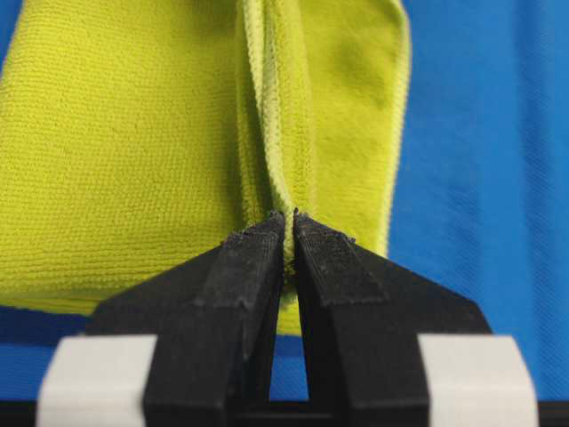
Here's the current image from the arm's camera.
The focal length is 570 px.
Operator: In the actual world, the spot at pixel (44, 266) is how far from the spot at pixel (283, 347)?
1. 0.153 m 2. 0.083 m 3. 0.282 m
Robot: 2
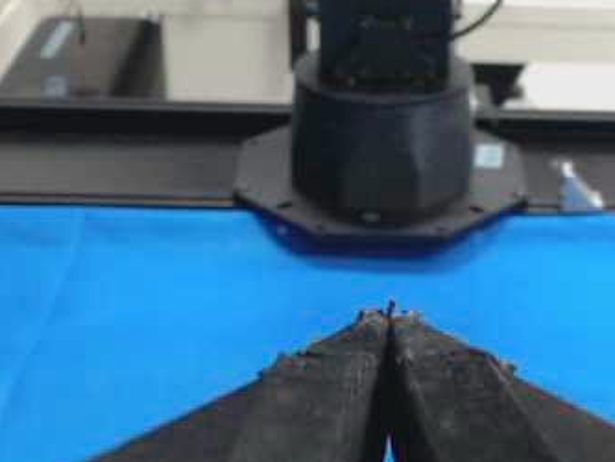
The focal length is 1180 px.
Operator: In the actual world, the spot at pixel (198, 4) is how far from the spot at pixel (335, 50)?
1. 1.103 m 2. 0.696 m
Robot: 2
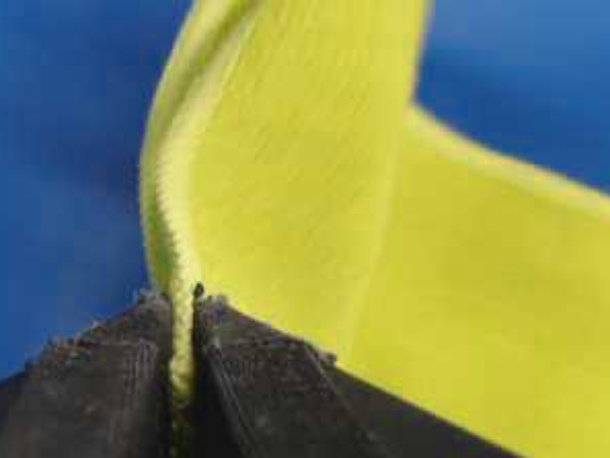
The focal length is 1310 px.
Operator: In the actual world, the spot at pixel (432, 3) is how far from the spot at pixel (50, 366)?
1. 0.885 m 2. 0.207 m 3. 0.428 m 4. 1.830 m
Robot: 2
